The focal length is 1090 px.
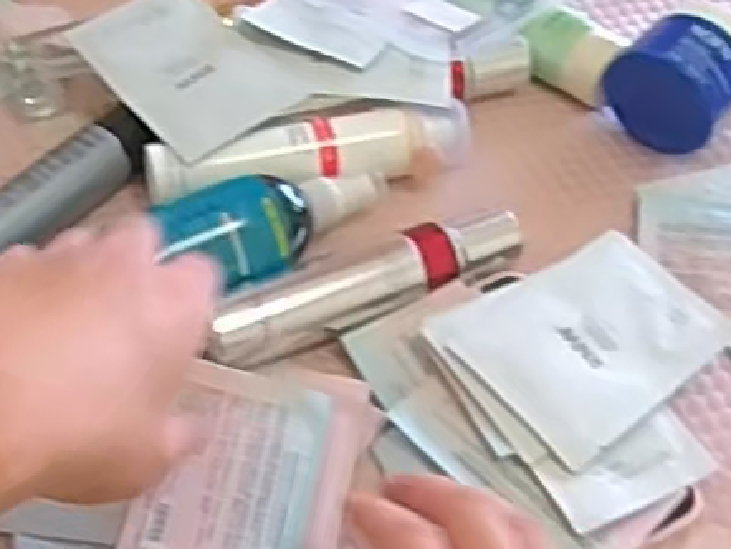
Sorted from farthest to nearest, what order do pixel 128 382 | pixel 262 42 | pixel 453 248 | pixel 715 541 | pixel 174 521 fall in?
pixel 262 42
pixel 453 248
pixel 715 541
pixel 174 521
pixel 128 382

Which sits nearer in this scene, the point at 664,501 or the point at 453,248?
the point at 664,501

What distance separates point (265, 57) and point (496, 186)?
150 millimetres

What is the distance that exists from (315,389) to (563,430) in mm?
115

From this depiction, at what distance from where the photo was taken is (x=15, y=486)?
0.286 m

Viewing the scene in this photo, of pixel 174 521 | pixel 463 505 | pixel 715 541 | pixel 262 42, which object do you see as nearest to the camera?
pixel 463 505

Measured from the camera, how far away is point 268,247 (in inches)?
21.45

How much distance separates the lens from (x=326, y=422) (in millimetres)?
508

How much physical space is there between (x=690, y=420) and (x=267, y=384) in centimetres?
20.5

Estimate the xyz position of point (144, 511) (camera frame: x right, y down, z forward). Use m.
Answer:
(-0.096, 0.103, 0.465)

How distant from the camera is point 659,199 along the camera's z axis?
63.5 centimetres

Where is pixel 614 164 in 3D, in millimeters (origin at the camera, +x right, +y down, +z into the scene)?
(143, -64, 650)

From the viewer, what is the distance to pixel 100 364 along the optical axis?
0.323 metres

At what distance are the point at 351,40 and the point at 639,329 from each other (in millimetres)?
230

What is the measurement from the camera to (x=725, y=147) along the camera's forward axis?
2.182 feet

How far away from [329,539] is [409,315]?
0.407ft

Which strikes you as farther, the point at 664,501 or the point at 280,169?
the point at 280,169

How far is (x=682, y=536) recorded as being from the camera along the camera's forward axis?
509mm

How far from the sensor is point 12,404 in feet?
0.957

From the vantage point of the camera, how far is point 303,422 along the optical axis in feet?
1.658

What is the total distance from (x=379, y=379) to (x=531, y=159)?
0.186 meters

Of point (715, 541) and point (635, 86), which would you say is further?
point (635, 86)

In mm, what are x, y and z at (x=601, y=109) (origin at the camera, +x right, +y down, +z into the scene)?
(142, -100, 678)
